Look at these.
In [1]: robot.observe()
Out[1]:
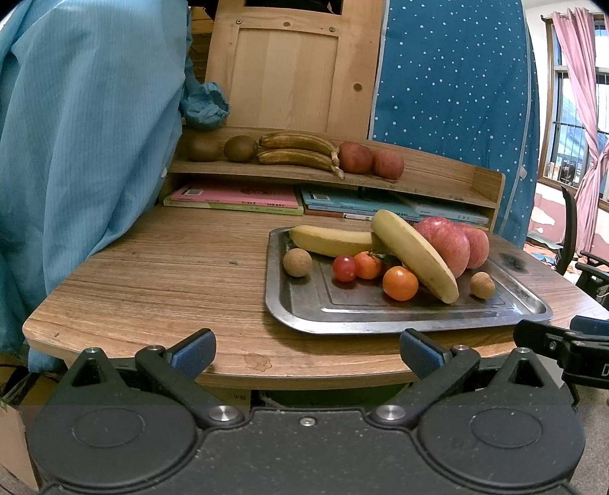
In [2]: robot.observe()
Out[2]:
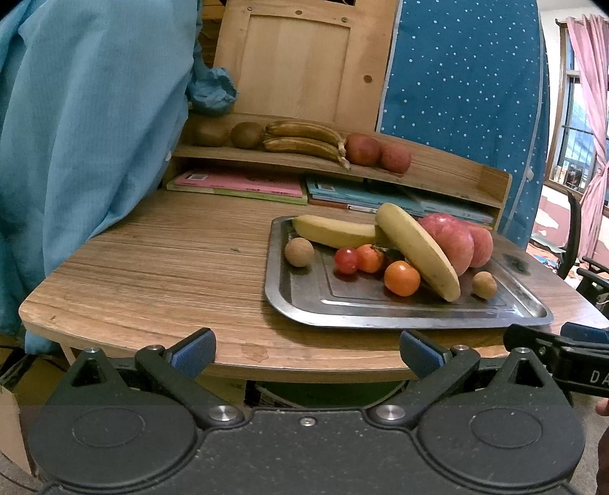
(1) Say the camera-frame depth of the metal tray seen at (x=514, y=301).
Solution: 26.4 cm.
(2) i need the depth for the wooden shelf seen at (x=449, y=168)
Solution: 57.7 cm.
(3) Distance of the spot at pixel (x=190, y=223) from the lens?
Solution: 30.9 cm.
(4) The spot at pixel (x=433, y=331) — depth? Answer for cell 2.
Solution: 19.8 cm.
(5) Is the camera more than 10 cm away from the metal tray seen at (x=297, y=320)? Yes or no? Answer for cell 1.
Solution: Yes.
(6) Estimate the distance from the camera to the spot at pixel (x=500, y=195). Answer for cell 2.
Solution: 52.0 cm.
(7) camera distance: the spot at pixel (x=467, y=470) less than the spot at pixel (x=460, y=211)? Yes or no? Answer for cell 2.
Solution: Yes.
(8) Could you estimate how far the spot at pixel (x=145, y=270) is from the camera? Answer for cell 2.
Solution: 21.0 cm.
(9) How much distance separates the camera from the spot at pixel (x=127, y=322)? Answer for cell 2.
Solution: 15.5 cm.
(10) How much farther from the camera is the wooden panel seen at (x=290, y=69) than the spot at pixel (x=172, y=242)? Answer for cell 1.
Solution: 18.3 cm.
